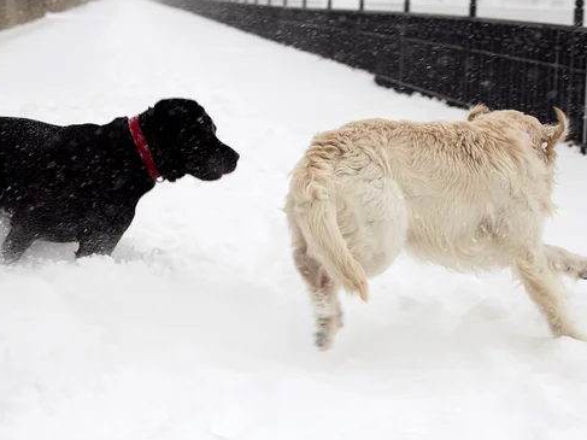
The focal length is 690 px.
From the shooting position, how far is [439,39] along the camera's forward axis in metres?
12.8

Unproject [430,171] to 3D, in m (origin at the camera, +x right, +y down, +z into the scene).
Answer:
(0.67, -0.24, 3.37)

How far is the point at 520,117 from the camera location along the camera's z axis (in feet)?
12.4

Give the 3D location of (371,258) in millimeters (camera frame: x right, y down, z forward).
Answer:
(368, 181, 3232)

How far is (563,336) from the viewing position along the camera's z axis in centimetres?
342

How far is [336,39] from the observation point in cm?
1913

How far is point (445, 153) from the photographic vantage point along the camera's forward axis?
3445mm

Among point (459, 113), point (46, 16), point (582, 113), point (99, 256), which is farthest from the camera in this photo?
point (46, 16)

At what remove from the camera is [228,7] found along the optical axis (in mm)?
44953

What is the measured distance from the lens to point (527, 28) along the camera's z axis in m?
9.70

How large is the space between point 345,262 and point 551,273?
1.34 metres

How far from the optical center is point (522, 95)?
9.84 meters

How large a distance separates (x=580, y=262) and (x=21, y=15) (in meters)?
27.4

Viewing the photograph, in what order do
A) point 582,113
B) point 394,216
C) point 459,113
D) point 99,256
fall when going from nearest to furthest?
point 394,216, point 99,256, point 582,113, point 459,113

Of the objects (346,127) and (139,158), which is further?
(139,158)

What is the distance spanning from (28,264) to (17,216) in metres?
0.31

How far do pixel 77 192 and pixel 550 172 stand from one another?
2.64 meters

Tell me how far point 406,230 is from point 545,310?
86cm

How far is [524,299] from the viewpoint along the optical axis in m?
4.12

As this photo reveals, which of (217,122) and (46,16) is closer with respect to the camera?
(217,122)

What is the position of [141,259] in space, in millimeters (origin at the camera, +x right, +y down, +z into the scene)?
(-990, 259, 4438)

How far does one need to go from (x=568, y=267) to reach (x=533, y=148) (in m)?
0.72

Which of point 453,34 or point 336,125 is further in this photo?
point 453,34
